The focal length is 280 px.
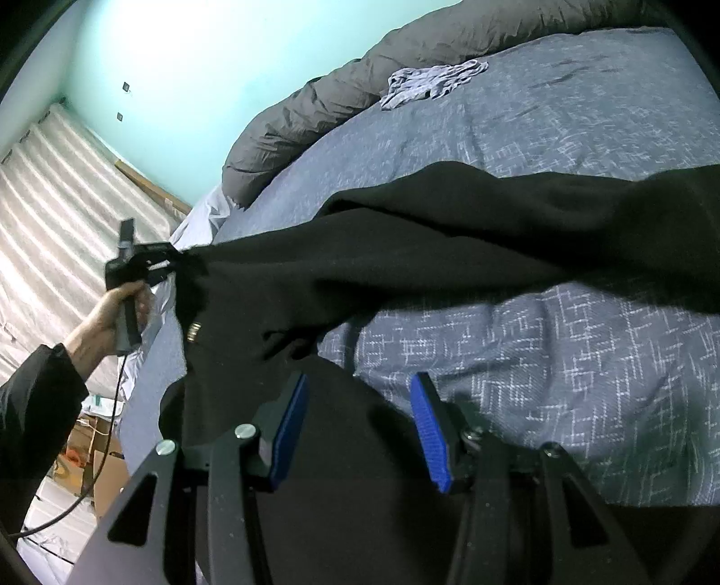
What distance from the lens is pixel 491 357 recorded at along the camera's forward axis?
0.132m

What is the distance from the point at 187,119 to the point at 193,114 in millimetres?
63

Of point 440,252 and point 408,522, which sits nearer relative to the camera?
point 408,522

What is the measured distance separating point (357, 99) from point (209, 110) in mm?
1011

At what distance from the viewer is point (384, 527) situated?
0.108m

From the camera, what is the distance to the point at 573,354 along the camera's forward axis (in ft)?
0.348

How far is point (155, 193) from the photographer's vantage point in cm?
154.8

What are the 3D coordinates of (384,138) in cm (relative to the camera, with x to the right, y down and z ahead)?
(4.3, -30.5, 42.7)

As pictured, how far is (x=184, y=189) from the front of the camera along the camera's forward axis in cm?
157.9

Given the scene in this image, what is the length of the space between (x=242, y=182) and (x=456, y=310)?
969 mm

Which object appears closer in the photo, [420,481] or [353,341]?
[420,481]

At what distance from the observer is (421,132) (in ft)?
1.133

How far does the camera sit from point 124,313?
0.289 metres

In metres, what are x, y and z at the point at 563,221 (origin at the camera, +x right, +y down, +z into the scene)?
(0.094, -0.040, 0.098)

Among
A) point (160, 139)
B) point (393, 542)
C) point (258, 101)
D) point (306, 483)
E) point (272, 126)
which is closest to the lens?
point (393, 542)

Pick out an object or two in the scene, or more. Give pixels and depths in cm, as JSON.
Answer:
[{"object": "bed", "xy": [563, 135], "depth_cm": 16.1}]

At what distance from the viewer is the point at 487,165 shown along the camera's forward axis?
0.678 ft

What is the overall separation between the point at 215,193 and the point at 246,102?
0.507m
